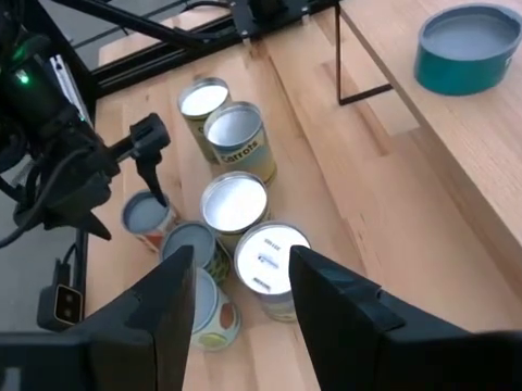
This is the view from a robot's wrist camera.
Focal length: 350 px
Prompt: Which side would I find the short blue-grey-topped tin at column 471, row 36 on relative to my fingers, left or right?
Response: Right!

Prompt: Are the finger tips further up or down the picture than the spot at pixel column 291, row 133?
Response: In the picture, the finger tips appear further down.

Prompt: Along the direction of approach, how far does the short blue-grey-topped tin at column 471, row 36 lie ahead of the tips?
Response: The short blue-grey-topped tin at column 471, row 36 is 7.5 inches ahead.

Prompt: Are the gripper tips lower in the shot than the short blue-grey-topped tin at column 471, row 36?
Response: Yes.

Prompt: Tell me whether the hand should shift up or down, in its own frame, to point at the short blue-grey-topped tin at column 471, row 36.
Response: Move up.

